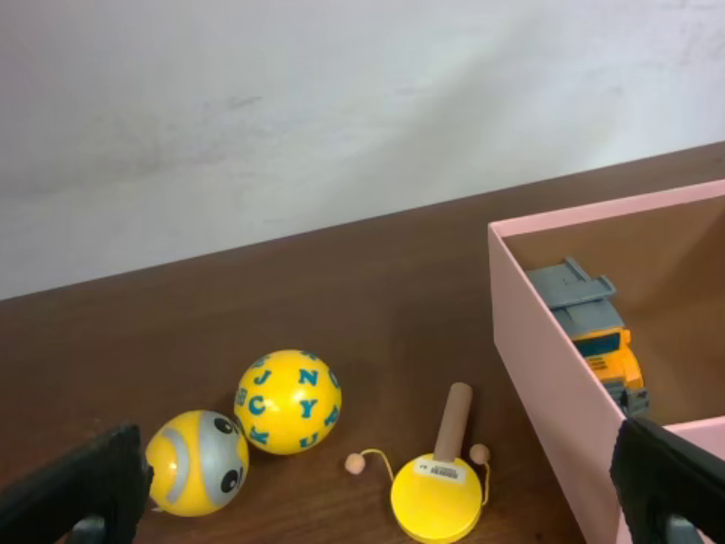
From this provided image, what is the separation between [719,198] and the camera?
1.029ft

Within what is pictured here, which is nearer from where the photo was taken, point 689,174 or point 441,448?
point 441,448

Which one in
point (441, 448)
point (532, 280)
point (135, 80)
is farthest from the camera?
point (135, 80)

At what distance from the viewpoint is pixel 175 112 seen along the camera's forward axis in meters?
0.536

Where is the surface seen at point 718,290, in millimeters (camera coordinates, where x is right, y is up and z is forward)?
(267, -14, 353)

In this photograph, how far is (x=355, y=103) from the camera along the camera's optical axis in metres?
0.557

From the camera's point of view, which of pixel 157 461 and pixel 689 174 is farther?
pixel 689 174

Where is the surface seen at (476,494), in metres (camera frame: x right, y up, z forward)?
(0.061, -0.119, 0.258)

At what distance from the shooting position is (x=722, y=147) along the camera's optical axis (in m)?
0.629

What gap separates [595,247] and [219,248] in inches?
17.44

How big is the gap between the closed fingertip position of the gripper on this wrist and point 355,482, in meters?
0.216

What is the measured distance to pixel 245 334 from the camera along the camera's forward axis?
44.7cm

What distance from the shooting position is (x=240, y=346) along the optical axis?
0.434 meters

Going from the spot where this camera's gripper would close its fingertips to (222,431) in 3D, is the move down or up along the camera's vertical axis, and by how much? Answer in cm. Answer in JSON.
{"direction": "down", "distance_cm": 5.5}

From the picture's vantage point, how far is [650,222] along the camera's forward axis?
0.320 meters

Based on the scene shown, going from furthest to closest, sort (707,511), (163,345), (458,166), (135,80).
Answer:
(458,166)
(135,80)
(163,345)
(707,511)

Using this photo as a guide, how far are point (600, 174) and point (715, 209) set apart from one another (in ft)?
1.061

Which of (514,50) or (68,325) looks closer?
(68,325)

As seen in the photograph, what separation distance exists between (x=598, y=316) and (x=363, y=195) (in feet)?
1.253

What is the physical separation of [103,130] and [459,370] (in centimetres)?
45.0

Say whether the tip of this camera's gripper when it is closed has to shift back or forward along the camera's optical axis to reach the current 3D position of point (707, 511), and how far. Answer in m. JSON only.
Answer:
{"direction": "back", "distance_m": 0.029}

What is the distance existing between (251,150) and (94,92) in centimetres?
16.5

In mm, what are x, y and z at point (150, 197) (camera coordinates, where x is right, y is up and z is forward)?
(-244, 86, 575)

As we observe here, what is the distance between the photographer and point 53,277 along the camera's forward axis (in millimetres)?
604

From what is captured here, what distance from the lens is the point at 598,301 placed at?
282mm

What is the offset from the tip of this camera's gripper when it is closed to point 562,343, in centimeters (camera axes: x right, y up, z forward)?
(8.6, 0.2, 12.1)

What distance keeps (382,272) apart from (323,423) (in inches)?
9.03
